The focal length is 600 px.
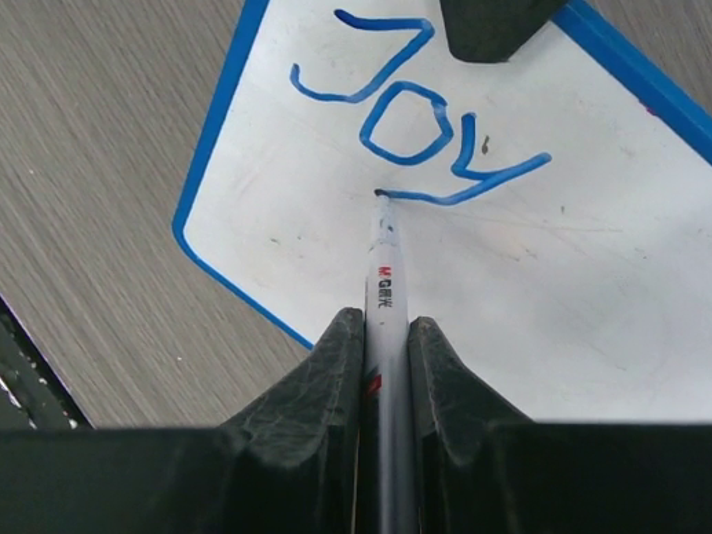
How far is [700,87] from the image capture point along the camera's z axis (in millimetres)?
297

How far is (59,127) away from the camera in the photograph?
29.4 centimetres

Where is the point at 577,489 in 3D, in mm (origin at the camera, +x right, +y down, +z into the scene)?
(12, 12, 32)

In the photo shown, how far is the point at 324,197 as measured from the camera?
20.1 cm

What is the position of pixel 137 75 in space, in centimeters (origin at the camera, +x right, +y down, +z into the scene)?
(-10.4, -9.2, 29.1)

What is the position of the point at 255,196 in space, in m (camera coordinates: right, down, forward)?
(-0.036, -0.026, 0.222)

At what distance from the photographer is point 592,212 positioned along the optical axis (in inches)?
5.82

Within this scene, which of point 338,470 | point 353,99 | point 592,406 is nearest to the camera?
point 338,470

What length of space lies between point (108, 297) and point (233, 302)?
6.2 cm

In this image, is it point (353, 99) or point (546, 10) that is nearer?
point (546, 10)

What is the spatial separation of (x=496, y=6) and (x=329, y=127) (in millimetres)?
72

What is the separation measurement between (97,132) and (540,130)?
232mm

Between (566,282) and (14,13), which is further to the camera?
(14,13)

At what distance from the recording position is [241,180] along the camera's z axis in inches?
8.64

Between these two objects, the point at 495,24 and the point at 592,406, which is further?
the point at 592,406

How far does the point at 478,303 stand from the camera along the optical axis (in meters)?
0.200

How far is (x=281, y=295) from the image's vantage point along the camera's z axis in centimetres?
26.8

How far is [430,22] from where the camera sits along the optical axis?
0.436 ft

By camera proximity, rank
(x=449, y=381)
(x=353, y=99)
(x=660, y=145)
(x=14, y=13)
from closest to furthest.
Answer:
(x=449, y=381), (x=660, y=145), (x=353, y=99), (x=14, y=13)

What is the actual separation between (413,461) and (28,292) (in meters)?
0.267

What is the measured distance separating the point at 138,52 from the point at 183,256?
100 millimetres

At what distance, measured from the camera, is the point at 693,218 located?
0.439ft

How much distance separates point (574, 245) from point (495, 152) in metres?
0.035
